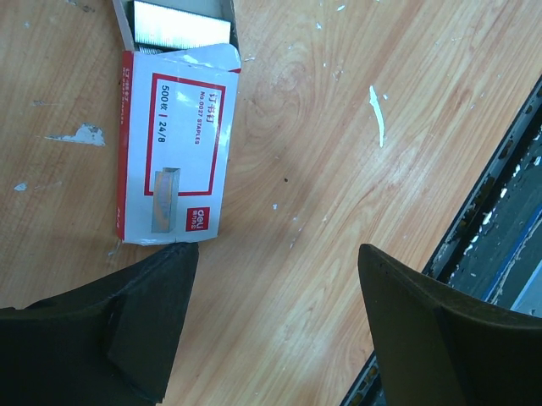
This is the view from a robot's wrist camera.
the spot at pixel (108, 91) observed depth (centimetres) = 11.8
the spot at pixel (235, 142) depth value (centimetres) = 14.6
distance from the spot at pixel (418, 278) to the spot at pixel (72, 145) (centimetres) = 12.6
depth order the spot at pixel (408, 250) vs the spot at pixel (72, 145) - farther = spot at pixel (408, 250)
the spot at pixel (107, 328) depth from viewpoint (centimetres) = 7.5
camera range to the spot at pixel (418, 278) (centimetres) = 9.9
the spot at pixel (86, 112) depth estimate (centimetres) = 11.7
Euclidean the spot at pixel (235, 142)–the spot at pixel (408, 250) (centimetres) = 14.7
